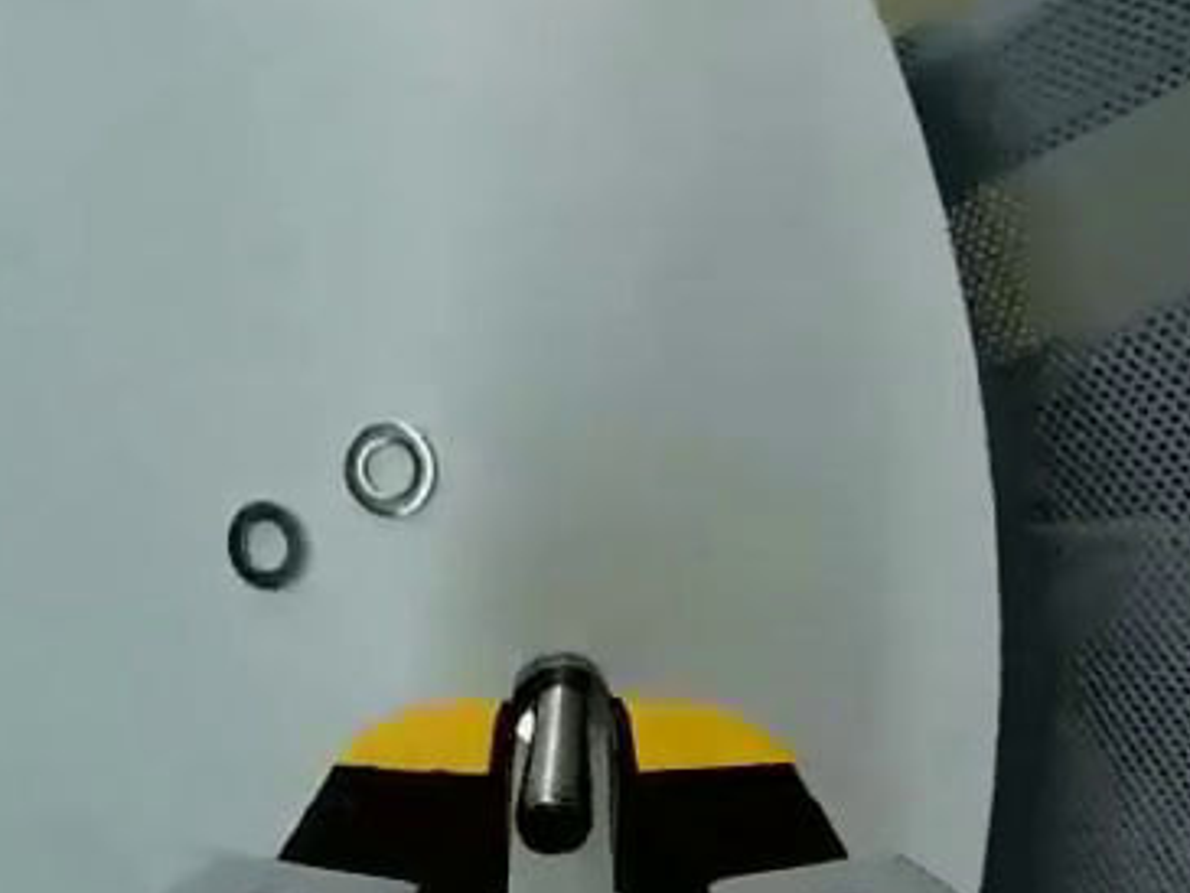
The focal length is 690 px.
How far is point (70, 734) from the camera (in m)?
0.134
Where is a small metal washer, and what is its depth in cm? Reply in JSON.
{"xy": [383, 435], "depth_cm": 14.1}
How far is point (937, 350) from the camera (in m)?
0.138
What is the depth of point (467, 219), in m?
0.148
